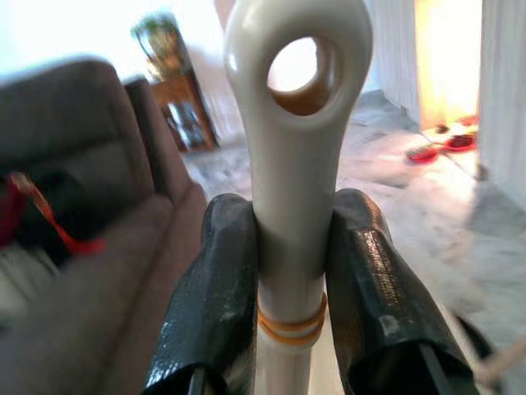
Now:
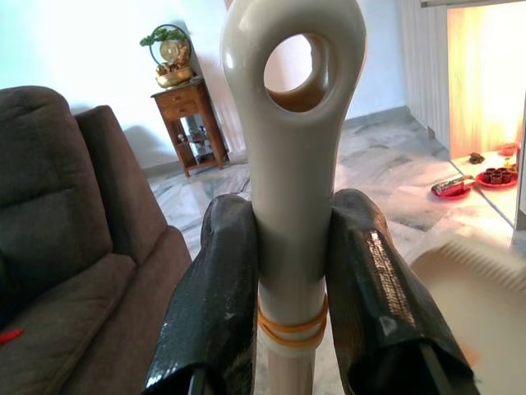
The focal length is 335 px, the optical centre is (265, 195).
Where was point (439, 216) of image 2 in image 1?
[413, 176]
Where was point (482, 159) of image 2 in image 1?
[447, 129]
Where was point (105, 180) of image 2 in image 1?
[146, 135]
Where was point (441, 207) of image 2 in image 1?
[415, 169]
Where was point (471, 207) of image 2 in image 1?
[439, 167]
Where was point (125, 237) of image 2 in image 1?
[164, 183]
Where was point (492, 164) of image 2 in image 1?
[456, 132]
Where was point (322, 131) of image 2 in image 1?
on the gripper
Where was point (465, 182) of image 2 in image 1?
[434, 147]
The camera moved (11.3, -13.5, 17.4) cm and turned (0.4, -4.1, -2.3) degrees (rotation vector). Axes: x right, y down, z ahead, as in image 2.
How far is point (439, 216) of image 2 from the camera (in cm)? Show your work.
Same point in image 1: (413, 176)
Lens distortion: small
Corrected for the turn = (413, 176) rotated by (-0.4, 4.1, 2.3) degrees = (443, 184)
Disparity in y = 184 − 216 = -32 px
Pixels from centre = 184 − 195 = -11 px
Depth = (focal length × move down − pixels from centre × move ahead) / disparity = (335 × (-13.5) − (-11) × 17.4) / (-32) = (-4522.5 − (-191.4)) / (-32) = -4331.1 / (-32) = 135.3 cm
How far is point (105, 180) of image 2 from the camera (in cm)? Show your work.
Same point in image 1: (146, 135)
Lens distortion: small
Corrected for the turn = (146, 135) rotated by (-0.4, 4.1, 2.3) degrees = (175, 135)
Disparity in x = 175 − 105 = 70 px
Pixels from centre = 175 − 265 = -90 px
Depth = (focal length × move right − pixels from centre × move ahead) / disparity = (335 × 11.3 − (-90) × 17.4) / 70 = (3785.5 − (-1566)) / 70 = 5351.5 / 70 = 76.5 cm
